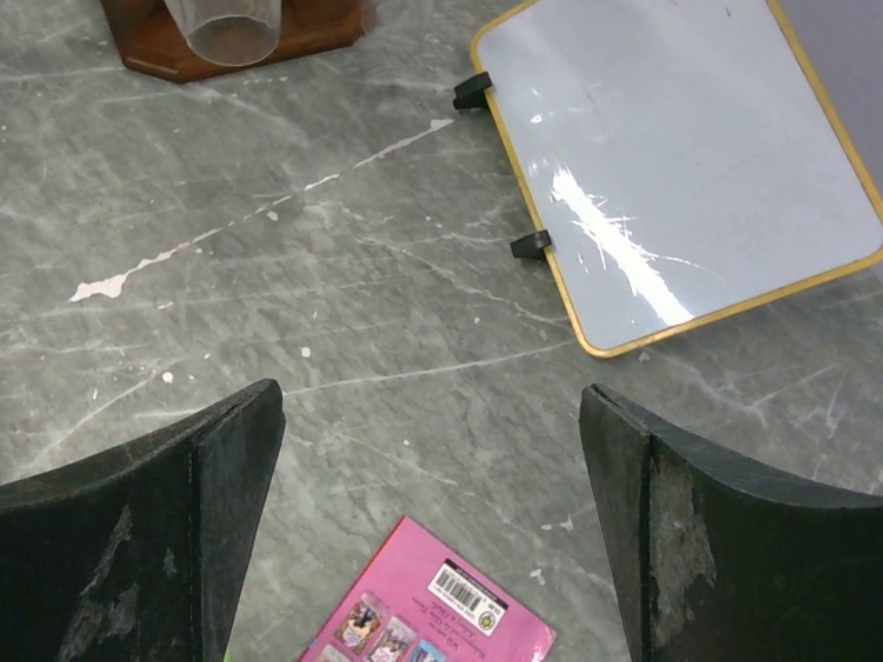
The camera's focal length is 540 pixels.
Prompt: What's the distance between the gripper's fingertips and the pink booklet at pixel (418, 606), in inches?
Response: About 10.4 in.

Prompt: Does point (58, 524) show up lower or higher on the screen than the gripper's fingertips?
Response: Lower.

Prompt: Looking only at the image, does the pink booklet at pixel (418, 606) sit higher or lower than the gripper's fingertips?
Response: Lower.

